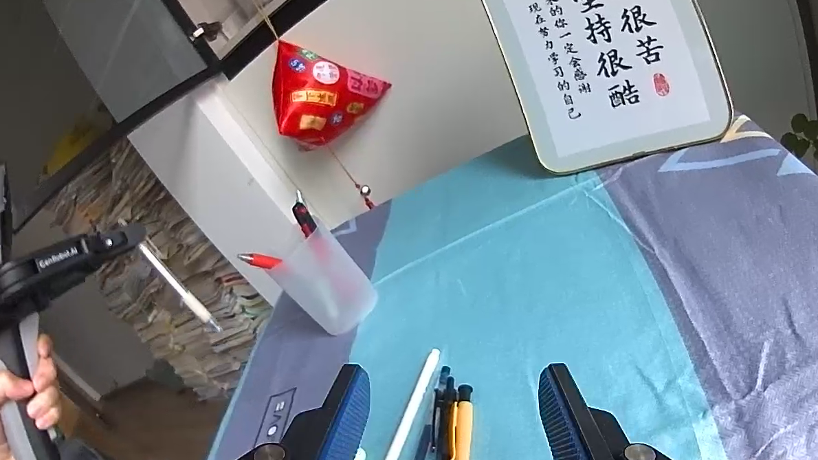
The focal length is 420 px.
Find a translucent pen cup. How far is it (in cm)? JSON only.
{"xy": [328, 282], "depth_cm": 36.5}
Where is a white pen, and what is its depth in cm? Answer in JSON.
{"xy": [398, 446], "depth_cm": 24.8}
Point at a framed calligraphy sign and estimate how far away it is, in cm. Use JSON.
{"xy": [603, 34], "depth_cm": 31.7}
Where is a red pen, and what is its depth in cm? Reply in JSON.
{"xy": [261, 262], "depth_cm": 34.7}
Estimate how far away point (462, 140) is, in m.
0.731
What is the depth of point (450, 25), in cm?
60.3
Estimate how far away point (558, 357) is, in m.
0.244
